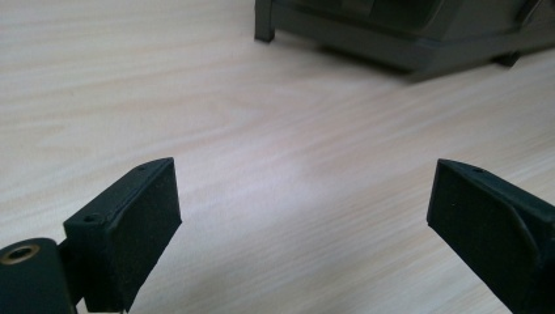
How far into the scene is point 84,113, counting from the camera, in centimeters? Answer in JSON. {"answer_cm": 11.8}
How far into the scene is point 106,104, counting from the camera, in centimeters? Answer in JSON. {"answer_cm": 12.2}
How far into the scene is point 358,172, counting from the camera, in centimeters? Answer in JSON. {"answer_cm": 11.6}
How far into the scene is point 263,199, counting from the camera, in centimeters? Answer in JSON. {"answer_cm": 10.4}
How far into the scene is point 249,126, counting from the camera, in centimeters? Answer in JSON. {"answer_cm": 12.4}
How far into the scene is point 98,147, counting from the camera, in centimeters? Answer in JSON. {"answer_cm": 10.9}
